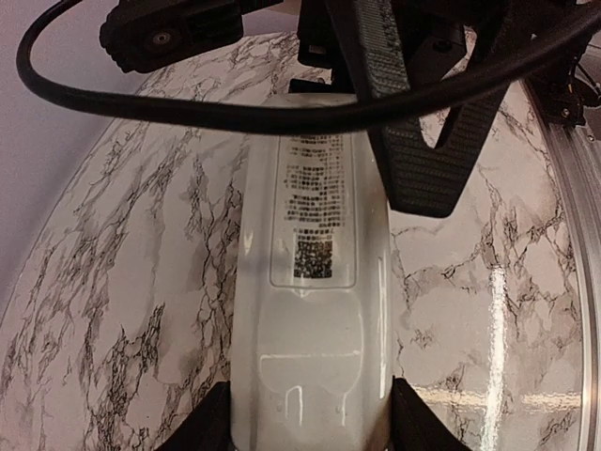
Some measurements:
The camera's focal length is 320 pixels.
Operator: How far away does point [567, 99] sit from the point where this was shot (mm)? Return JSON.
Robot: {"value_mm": 303}
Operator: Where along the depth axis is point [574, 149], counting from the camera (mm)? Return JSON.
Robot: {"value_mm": 278}
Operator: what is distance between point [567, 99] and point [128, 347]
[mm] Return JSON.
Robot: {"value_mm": 608}
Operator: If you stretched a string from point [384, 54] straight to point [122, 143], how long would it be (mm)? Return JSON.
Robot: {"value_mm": 526}
